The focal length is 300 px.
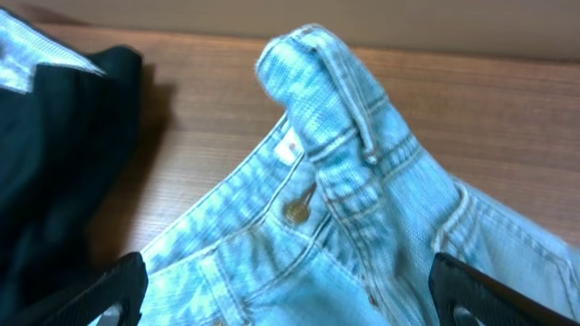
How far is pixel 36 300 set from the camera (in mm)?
170

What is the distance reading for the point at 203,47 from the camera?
11.11 inches

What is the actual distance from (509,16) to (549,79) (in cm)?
7.2

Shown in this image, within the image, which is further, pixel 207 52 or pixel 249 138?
pixel 207 52

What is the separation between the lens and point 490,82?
0.242 metres

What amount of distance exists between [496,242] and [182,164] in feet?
0.753

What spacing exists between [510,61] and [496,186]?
0.382 feet

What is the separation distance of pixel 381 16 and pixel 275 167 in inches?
5.65

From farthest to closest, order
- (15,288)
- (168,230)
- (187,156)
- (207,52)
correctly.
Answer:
(207,52) → (187,156) → (168,230) → (15,288)

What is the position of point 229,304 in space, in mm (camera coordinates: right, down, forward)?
(-39, 91, 189)

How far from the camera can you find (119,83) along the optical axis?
0.720 feet

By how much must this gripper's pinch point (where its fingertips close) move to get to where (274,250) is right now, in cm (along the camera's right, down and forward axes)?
(-1.0, 2.5, 10.6)

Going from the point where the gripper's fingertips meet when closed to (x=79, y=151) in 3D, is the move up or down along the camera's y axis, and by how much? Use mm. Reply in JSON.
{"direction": "up", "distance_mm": 42}

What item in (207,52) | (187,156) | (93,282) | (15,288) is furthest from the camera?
(207,52)

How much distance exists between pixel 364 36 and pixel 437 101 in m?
0.082

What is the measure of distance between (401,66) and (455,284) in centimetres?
21.6

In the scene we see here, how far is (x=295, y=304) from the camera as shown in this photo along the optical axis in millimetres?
189

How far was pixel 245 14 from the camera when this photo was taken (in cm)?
25.2

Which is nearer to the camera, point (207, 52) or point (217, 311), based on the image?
point (217, 311)

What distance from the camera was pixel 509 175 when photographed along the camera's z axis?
0.213 m

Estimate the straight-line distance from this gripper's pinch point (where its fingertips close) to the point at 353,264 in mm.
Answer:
110

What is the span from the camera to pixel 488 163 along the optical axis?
21.7 centimetres

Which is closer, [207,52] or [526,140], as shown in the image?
[526,140]

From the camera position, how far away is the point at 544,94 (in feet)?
0.766

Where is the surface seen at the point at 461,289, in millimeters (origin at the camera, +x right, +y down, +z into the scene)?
(46, 34, 78)

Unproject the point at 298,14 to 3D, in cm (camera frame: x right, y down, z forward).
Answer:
(0.7, -12.3, 24.1)

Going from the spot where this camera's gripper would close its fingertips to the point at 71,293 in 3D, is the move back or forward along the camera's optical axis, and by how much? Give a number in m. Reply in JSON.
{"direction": "back", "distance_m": 0.029}
